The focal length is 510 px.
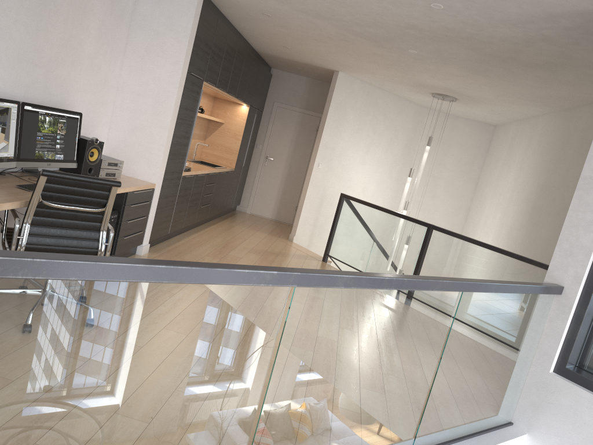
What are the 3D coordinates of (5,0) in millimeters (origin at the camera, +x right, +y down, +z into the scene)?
(-1872, -1425, 3303)

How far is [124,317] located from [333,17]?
4.11 meters

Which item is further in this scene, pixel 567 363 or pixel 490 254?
pixel 490 254

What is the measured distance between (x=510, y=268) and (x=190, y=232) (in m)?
3.98

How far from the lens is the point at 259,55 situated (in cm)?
822

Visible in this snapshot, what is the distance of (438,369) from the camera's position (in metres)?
2.41

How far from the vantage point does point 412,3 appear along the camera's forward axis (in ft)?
12.4

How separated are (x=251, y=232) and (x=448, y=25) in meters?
4.71

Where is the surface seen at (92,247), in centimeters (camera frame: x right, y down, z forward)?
(-131, 16, 330)

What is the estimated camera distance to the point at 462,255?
222 inches

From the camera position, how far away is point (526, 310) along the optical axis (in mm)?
2804

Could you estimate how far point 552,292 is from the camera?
9.49 ft

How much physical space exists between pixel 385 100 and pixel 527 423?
629 cm

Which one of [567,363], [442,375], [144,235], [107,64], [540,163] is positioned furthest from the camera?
[540,163]

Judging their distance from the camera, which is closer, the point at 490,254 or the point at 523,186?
the point at 490,254

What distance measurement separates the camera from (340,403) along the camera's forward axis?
2.02m

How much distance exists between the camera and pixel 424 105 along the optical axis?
349 inches

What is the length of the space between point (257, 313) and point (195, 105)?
444 centimetres

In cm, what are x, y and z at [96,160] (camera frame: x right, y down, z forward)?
(-174, -54, 448)

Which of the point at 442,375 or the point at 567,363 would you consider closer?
the point at 442,375

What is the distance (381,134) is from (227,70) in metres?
3.16

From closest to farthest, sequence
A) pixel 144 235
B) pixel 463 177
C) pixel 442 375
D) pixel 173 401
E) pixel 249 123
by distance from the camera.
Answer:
pixel 173 401
pixel 442 375
pixel 144 235
pixel 249 123
pixel 463 177

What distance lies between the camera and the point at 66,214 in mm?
3141
